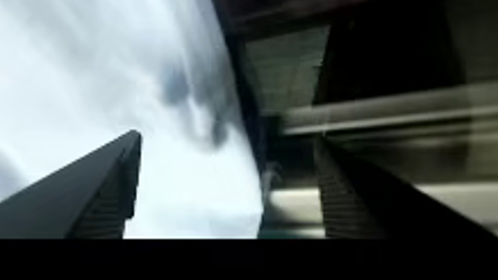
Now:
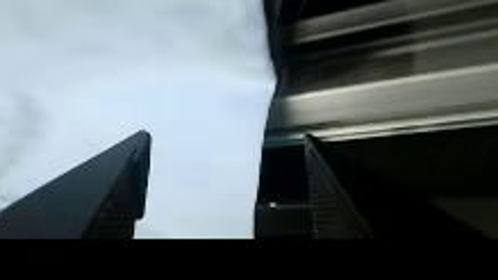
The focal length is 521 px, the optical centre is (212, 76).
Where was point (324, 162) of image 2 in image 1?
on the gripper
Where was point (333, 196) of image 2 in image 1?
on the gripper
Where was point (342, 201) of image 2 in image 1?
on the gripper
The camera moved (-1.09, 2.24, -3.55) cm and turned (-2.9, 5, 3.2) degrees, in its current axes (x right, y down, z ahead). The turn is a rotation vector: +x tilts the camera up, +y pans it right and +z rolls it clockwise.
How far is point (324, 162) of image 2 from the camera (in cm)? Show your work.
In image 1: it moves with the camera, so can't triangulate
Estimated depth: about 15.9 cm
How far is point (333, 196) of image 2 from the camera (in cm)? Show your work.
In image 1: it moves with the camera, so can't triangulate
Estimated depth: about 15.1 cm
